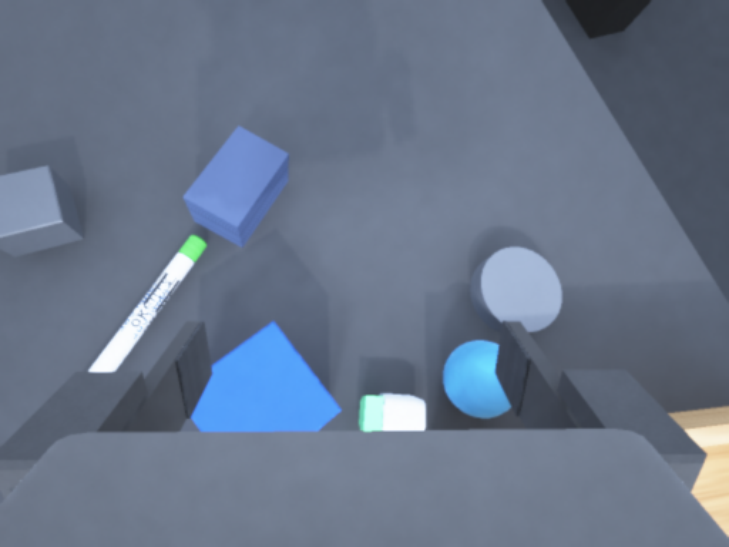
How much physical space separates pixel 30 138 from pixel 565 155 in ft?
1.12

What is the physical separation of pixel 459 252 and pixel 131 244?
0.625 feet

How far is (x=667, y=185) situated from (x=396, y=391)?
1499mm

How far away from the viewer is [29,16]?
25.8 centimetres

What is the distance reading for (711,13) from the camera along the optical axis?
5.402 ft

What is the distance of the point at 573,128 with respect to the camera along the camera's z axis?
31.4 centimetres

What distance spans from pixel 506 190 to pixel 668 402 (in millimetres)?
168

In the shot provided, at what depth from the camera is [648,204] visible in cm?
30.6

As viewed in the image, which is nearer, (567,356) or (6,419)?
(6,419)

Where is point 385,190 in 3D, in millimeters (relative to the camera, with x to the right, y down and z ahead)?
(13, -53, 269)

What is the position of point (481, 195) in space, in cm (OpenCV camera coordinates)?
(7.9, -5.2, 28.1)

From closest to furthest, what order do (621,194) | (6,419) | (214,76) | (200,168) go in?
(6,419) < (200,168) < (214,76) < (621,194)

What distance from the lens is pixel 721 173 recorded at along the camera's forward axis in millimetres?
1402

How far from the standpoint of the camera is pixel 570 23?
1478 millimetres

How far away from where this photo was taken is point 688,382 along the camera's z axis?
0.882 ft

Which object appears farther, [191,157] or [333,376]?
[191,157]

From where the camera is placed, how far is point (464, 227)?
0.891 ft

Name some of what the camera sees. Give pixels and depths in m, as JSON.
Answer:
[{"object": "cap", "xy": [516, 289], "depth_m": 0.248}, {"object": "pen", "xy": [150, 306], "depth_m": 0.213}, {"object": "plug", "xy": [392, 412], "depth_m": 0.210}, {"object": "block", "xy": [264, 389], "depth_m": 0.175}, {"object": "ball", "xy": [474, 381], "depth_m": 0.205}]
